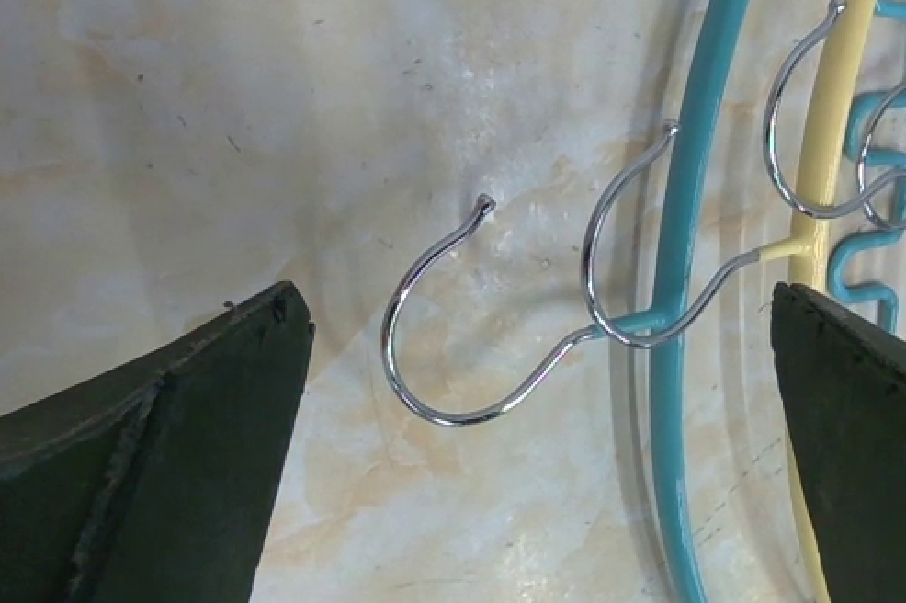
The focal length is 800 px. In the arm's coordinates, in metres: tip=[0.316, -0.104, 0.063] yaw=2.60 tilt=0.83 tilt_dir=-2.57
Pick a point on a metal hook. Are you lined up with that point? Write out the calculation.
Metal hook: pixel (447, 418)
Spot straight below the gripper: (445, 251)
Gap right in the picture: about -0.006 m
Gap up in the picture: about -0.036 m
Picture right, in the arm's axes = (cos(yaw), sin(yaw)) = (cos(2.60), sin(2.60)) = (-0.857, 0.516)
Picture up, in the arm's axes = (-sin(yaw), cos(yaw)) = (-0.516, -0.857)
Move = gap right * picture right + gap up * picture up = -0.006 * (-0.857, 0.516) + (-0.036) * (-0.516, -0.857) = (0.024, 0.028) m
Target = tip + move = (0.316, -0.104) + (0.024, 0.028) = (0.340, -0.076) m
Length of the move = sqrt(0.024^2 + 0.028^2) = 0.037 m
Lined up (within 0.02 m)? 0.037 >= 0.02, so no
